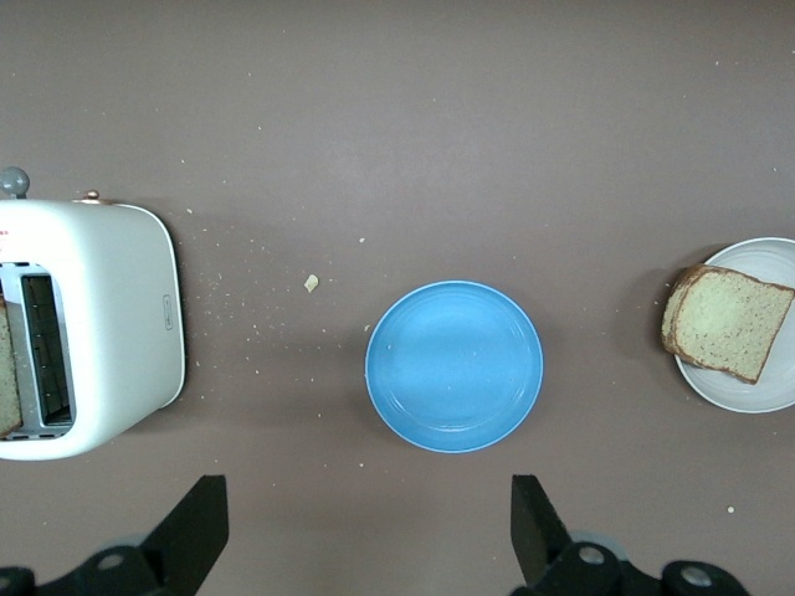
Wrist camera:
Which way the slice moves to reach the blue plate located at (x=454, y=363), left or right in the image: left.
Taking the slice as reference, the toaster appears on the left side in the photo.
